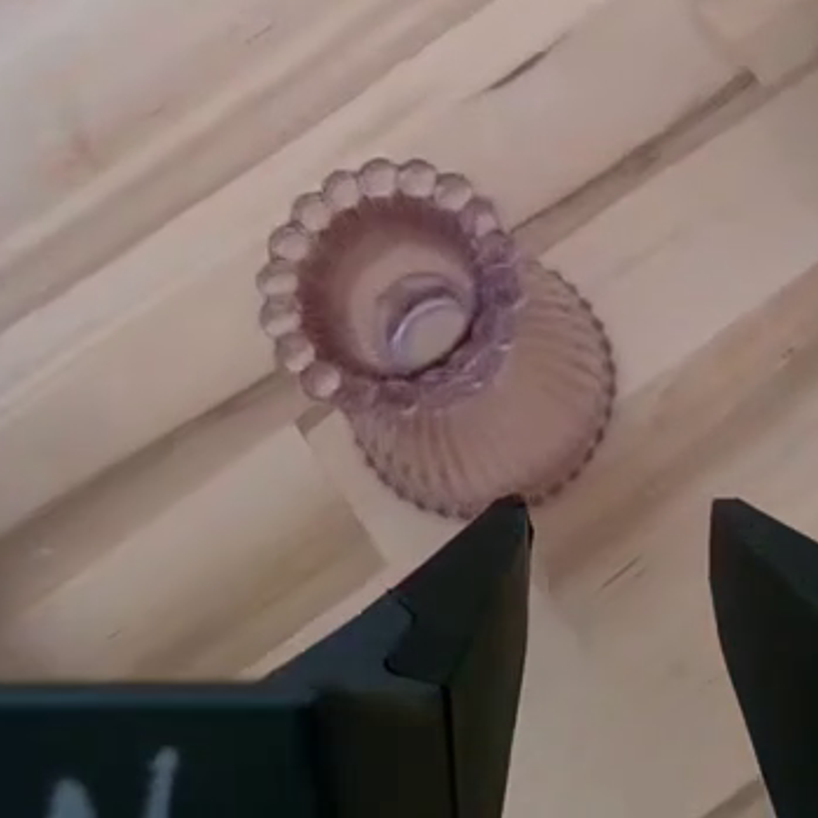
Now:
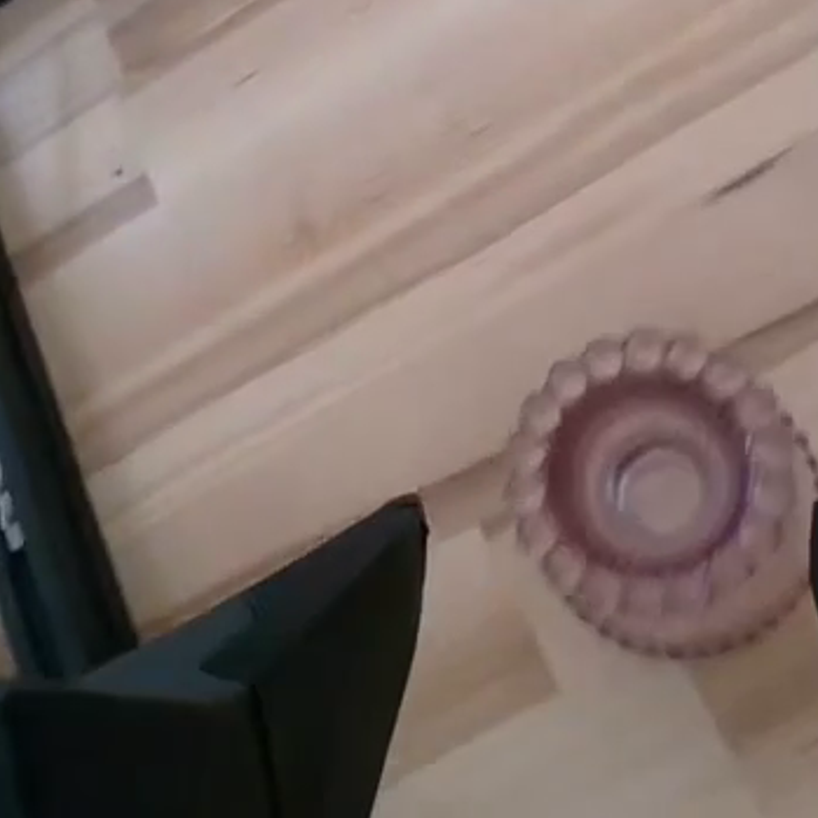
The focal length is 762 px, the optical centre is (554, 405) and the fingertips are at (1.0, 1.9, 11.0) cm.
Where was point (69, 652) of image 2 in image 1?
out of view
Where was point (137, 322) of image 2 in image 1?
out of view
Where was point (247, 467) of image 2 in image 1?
[45, 397]
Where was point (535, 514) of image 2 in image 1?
[308, 369]
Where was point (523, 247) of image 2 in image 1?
[315, 148]
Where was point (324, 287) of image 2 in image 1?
[111, 203]
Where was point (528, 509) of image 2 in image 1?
[299, 366]
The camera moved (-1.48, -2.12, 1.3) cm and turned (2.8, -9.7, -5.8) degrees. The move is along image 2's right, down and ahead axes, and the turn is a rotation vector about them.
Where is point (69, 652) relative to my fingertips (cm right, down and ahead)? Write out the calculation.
Same point in image 1: out of view, so can't triangulate
Estimated depth ≈ 19.2 cm
Right of the camera ≈ -12.4 cm
Down from the camera ≈ 6.3 cm
Offset = (right, down, depth) - fingertips = (-12.4, 6.3, 19.2) - (1.0, 1.9, 11.0) = (-13.4, 4.4, 8.2) cm
Would closing now pinch that exact spot? no
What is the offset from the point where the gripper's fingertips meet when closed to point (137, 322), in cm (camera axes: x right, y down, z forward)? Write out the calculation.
Same point in image 1: out of view, so can't triangulate
Estimated depth ≈ 22.4 cm
Right of the camera ≈ -12.4 cm
Down from the camera ≈ -2.5 cm
Offset = (right, down, depth) - fingertips = (-12.4, -2.5, 22.4) - (1.0, 1.9, 11.0) = (-13.4, -4.4, 11.4) cm
Would closing now pinch that exact spot? no
